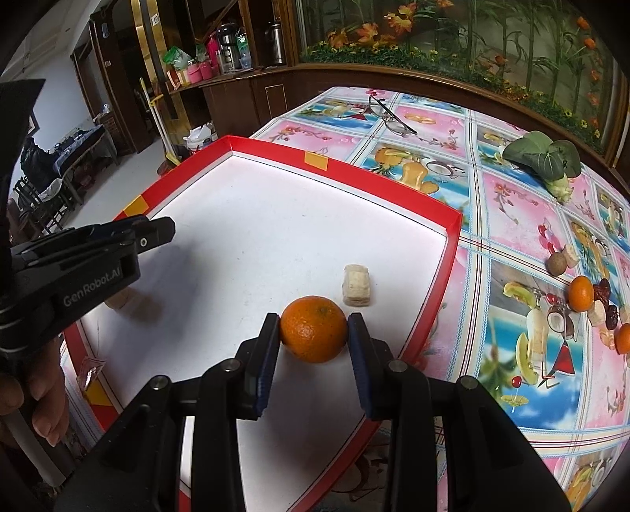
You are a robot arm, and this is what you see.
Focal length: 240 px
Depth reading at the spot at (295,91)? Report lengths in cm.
106.4

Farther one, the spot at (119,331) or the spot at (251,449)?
spot at (119,331)

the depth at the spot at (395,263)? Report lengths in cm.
15.5

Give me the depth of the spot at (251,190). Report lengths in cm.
21.0

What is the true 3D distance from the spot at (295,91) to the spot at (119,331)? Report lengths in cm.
133.0

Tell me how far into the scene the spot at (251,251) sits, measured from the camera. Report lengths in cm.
16.8

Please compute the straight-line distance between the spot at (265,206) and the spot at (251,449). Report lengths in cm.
17.3

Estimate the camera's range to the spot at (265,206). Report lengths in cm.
19.4

